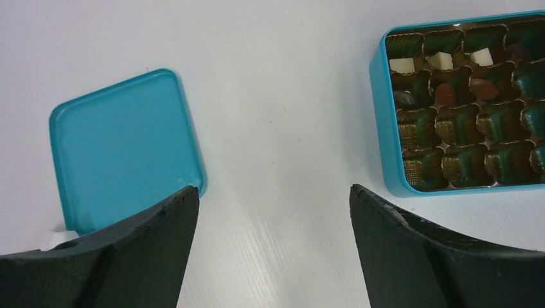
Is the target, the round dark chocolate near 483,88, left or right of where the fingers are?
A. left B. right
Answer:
B
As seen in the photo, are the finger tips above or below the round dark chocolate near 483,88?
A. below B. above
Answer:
A
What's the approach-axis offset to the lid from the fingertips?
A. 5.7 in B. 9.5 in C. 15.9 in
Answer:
A
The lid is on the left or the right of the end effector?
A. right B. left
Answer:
B
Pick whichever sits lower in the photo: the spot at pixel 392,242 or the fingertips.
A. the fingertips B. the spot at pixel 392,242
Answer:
B
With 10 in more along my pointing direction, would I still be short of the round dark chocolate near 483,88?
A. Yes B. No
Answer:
B
